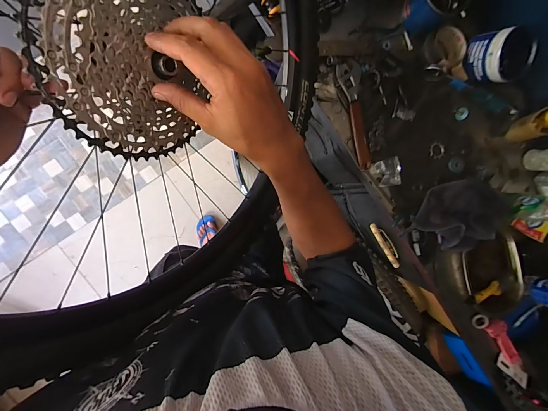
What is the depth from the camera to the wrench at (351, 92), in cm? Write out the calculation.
Opposite edges: (348, 59), (360, 168)
Actual span parallel to the image plane ~ 24.2 cm
Apparent span = sqrt((360 - 348)**2 + (168 - 59)**2) = 110 px
Focal length ~ 280 px
Depth = focal length * actual span / apparent span = 280 * 24.2 / 110 = 61.6 cm
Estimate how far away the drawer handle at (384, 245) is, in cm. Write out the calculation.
Opposite edges: (372, 223), (399, 266)
Actual span parallel to the image plane ~ 13.9 cm
Apparent span = sqrt((399 - 372)**2 + (266 - 223)**2) = 51 px
Depth = focal length * actual span / apparent span = 280 * 13.9 / 51 = 76.3 cm
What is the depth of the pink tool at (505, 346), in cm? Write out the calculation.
Opposite edges: (482, 314), (525, 389)
Actual span parallel to the image plane ~ 21.5 cm
Apparent span = sqrt((525 - 482)**2 + (389 - 314)**2) = 86 px
Depth = focal length * actual span / apparent span = 280 * 21.5 / 86 = 70.0 cm
